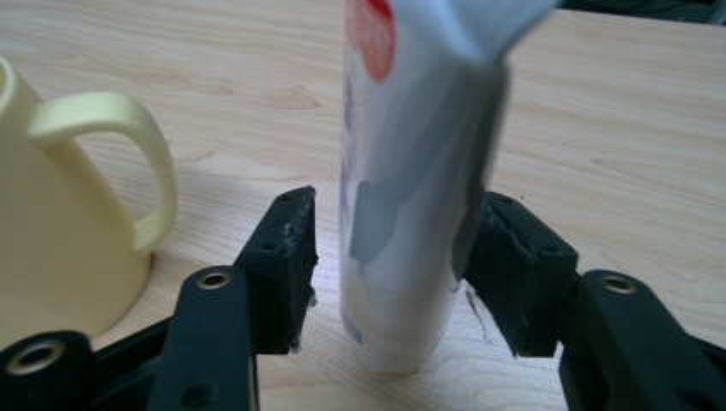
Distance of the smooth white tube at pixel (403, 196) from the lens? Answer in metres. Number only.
0.063
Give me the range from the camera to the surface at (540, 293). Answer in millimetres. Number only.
75
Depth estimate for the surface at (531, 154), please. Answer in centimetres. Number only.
21.8
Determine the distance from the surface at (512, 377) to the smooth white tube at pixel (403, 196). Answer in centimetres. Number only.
12.3
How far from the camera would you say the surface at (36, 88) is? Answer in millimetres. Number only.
287
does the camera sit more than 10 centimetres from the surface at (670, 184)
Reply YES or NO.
YES
